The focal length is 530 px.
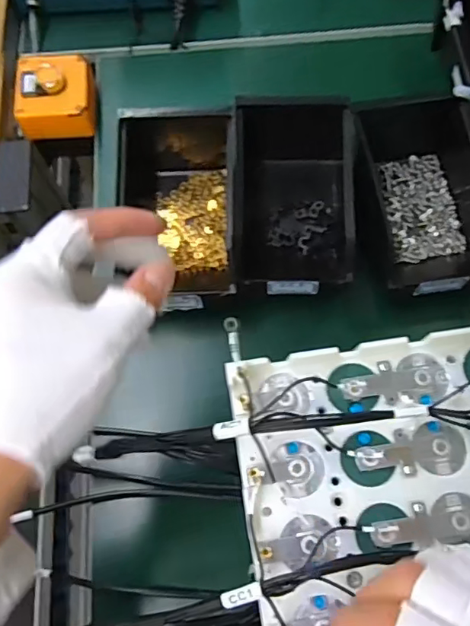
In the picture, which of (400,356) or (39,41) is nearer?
(400,356)

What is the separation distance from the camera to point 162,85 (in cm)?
62.3

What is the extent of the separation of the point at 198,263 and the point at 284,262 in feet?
0.270

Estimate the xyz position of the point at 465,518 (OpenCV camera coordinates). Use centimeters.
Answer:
(12.9, 11.7, 27.9)

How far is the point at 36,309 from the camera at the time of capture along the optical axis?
9.32 inches

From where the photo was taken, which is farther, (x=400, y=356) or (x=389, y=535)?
(x=400, y=356)

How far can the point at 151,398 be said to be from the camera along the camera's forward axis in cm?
49.7

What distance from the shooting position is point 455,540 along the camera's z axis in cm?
27.5

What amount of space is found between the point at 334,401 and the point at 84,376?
0.503ft

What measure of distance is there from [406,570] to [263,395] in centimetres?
12.8

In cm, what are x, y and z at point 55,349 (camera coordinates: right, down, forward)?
(-7.6, 1.8, 23.0)

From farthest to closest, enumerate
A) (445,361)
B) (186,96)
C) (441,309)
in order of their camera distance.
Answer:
(186,96)
(441,309)
(445,361)

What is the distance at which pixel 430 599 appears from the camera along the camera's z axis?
0.202 m

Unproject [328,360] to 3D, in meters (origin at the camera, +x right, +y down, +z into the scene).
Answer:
(0.058, 0.032, 0.318)

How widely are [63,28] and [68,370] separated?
0.558 metres

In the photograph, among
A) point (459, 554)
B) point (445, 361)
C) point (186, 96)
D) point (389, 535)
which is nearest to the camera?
point (459, 554)

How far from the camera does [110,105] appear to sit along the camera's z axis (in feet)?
2.031

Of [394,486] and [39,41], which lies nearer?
[394,486]

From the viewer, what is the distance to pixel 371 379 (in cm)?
31.5

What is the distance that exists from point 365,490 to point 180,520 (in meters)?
0.210

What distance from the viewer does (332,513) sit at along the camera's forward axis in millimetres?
286

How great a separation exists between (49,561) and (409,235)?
65.8cm

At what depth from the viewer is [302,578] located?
0.257 m
